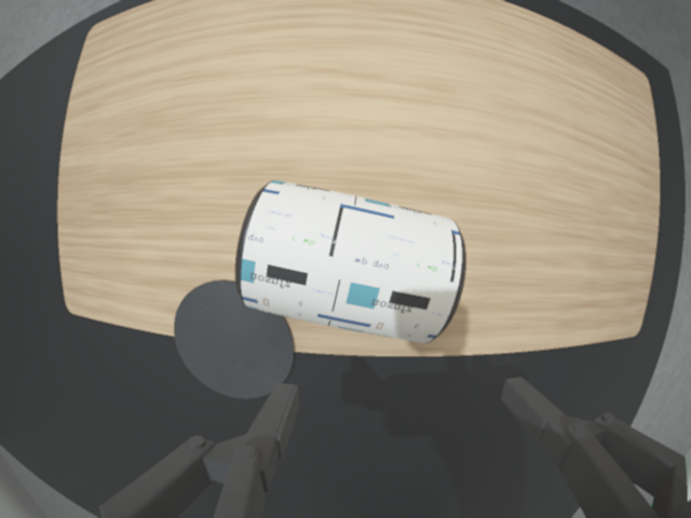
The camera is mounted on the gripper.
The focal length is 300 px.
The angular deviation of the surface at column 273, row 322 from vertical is 90 degrees.
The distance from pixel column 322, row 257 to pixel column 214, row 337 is 0.14 metres.
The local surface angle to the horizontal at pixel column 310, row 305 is 32 degrees.
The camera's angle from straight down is 9 degrees.
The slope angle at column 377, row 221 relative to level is 45 degrees.
